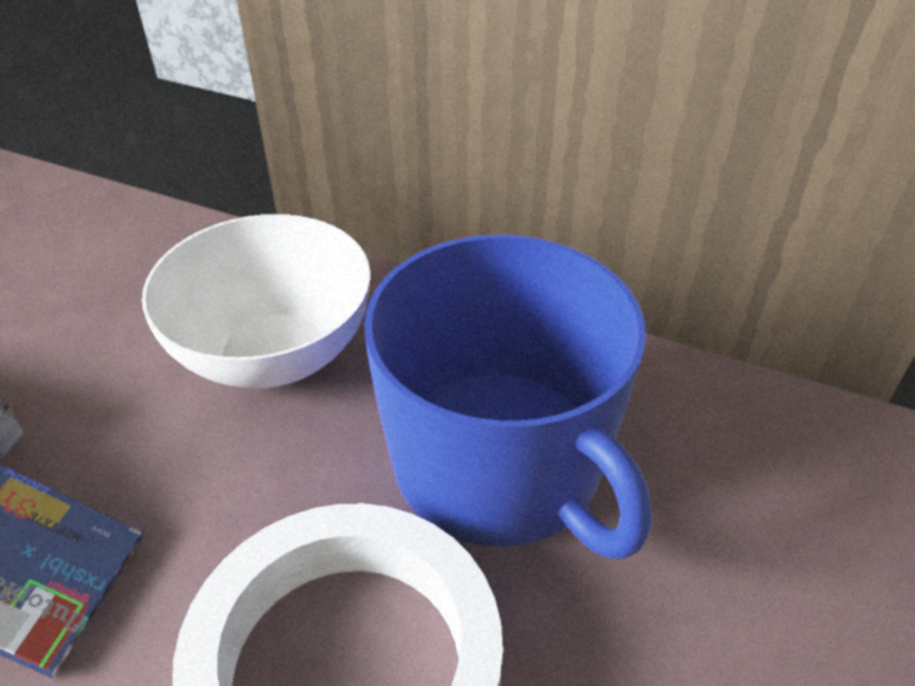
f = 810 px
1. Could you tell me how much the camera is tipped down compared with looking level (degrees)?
About 44 deg.
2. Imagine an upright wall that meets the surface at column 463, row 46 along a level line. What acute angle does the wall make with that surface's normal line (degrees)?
About 90 deg.
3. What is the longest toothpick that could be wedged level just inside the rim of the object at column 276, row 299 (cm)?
About 9 centimetres.
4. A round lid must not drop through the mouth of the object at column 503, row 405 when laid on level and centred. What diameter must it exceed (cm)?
About 9 centimetres.
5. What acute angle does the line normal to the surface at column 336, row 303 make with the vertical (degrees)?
About 48 deg.
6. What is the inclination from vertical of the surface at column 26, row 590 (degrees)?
About 66 deg.
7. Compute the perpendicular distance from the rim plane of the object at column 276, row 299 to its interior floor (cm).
About 4 centimetres.
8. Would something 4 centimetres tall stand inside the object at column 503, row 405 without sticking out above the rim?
Yes.
